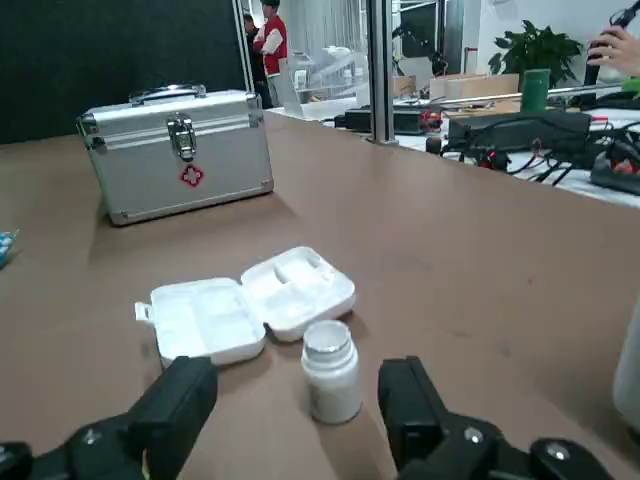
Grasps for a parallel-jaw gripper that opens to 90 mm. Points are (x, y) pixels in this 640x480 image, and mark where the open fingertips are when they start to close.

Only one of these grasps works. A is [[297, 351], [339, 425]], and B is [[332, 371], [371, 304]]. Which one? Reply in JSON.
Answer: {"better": "A", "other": "finger_hits_object"}

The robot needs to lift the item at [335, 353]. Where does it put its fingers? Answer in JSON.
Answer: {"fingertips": [[287, 383], [376, 373]]}

